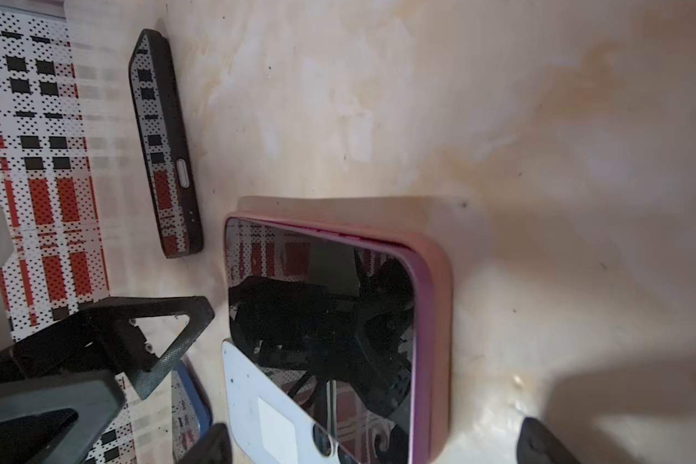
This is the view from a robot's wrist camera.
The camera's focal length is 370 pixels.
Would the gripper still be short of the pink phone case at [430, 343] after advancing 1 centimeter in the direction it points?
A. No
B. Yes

B

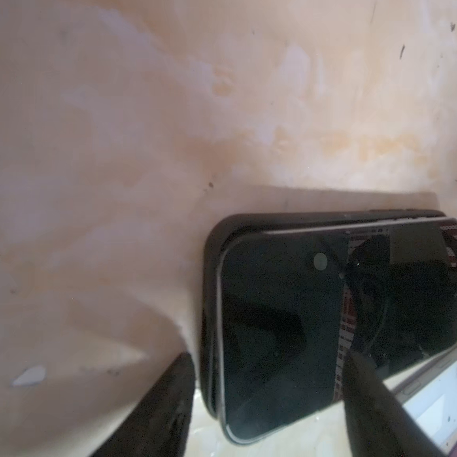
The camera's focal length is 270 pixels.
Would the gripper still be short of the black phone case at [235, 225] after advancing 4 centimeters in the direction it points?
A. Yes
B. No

B

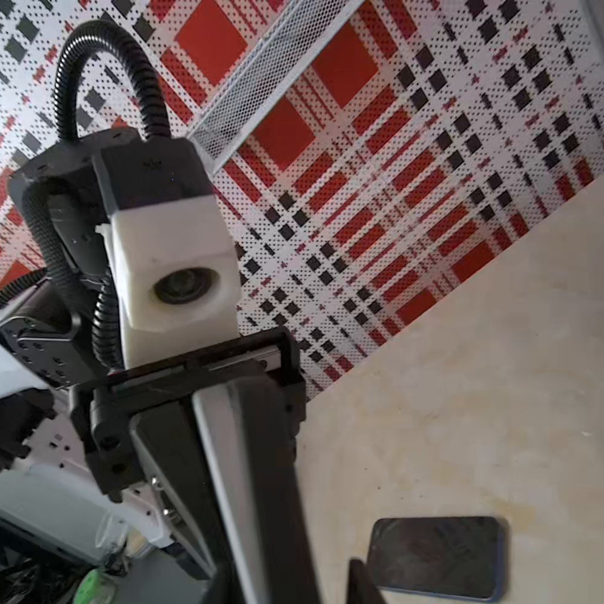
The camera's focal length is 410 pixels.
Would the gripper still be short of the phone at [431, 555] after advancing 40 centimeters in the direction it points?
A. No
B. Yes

A

